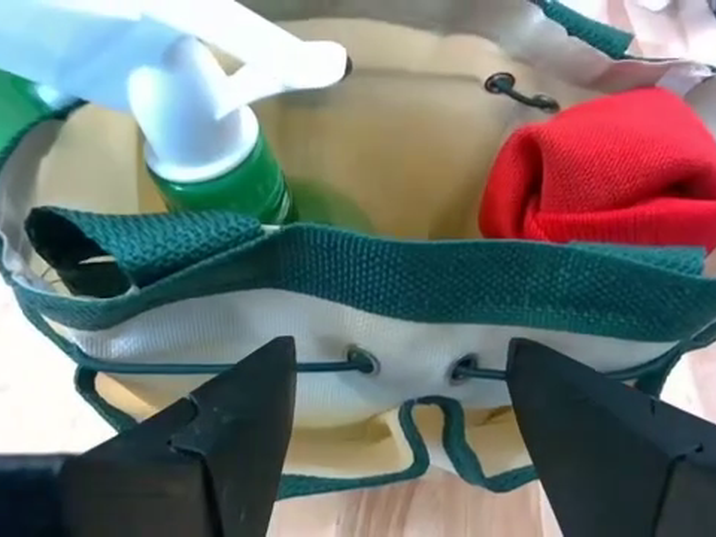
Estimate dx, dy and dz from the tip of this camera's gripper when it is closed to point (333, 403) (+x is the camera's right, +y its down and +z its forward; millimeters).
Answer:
(-17, 13, 9)

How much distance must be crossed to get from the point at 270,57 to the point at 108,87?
34 mm

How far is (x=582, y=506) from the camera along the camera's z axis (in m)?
0.077

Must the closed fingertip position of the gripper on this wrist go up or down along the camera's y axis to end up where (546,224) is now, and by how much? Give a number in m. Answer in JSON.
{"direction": "up", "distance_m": 0.031}

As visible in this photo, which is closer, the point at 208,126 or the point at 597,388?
the point at 597,388

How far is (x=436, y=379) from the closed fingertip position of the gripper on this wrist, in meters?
0.010

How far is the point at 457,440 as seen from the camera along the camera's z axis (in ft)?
0.415

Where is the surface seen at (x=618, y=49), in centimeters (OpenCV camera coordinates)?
(7.6, -6.4, 14.0)

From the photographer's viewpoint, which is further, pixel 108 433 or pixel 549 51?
pixel 108 433

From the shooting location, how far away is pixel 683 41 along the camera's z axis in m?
0.436

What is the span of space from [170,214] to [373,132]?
10.5cm

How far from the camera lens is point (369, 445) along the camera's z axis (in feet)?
0.436

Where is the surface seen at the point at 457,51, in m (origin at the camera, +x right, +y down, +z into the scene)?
(0.034, -0.074, 0.164)

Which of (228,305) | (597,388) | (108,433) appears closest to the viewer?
(597,388)

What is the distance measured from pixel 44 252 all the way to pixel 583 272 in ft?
0.351

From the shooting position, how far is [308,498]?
0.639 feet

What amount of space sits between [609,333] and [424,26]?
11.4 centimetres

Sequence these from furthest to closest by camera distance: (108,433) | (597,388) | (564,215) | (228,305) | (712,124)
(108,433)
(712,124)
(564,215)
(228,305)
(597,388)

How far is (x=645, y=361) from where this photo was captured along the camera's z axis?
11.1 centimetres

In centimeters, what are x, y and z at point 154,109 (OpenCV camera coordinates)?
(-4.1, -3.2, 9.7)

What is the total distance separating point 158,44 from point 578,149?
0.095 m

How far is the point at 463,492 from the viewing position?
7.99 inches

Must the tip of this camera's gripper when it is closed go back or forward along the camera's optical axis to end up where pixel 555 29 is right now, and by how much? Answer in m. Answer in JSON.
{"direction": "forward", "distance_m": 0.036}

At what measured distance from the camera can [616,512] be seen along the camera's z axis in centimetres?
6.9

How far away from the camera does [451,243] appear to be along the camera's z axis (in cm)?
8.7
